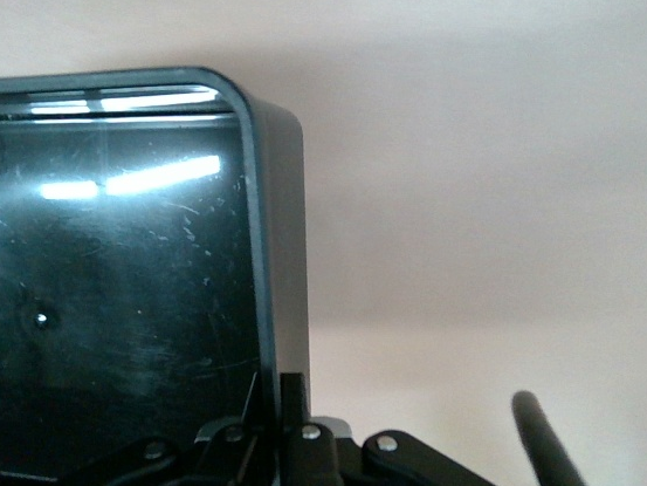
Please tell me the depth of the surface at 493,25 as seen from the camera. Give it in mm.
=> I'd say 343 mm.
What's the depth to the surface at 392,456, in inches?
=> The surface at 392,456 sits about 4.2 in away.
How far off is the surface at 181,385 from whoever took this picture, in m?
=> 0.249 m from the camera.
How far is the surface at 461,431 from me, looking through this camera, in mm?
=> The depth is 523 mm.
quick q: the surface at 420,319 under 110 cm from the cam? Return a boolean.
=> true
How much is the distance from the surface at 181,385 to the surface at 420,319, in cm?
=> Somewhere around 27.2 cm.
